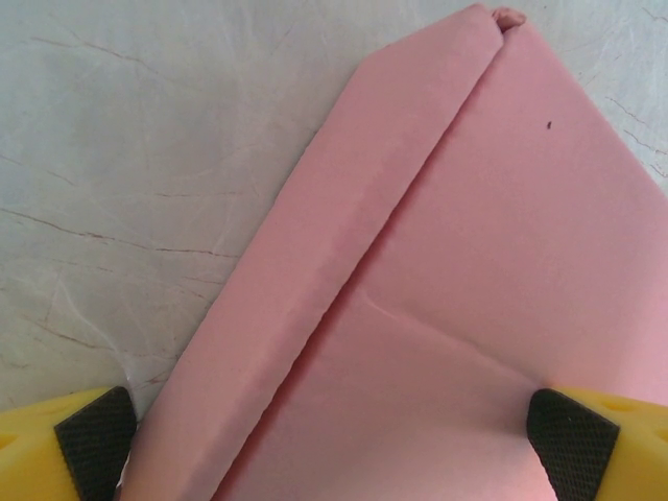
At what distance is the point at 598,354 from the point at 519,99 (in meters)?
0.068

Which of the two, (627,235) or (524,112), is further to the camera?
(627,235)

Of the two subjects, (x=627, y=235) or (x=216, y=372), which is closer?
(x=216, y=372)

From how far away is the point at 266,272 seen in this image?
2.98 inches

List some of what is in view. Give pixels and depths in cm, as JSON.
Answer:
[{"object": "pink sheet", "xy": [470, 262], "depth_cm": 7.5}]

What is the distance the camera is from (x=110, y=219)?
8.1cm

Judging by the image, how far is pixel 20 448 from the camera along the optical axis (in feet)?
0.208

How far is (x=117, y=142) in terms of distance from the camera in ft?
0.255

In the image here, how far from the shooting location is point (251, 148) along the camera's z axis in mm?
87

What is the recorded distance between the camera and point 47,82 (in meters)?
0.072

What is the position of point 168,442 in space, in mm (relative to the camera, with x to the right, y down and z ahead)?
(-30, 36, 76)

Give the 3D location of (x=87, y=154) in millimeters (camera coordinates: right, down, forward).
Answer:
(-45, -18, 77)

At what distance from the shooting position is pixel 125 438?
89mm

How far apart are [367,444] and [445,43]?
2.77 inches

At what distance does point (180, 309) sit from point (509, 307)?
70 millimetres

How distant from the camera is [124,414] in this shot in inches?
3.49

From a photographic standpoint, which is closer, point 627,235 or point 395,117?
point 395,117
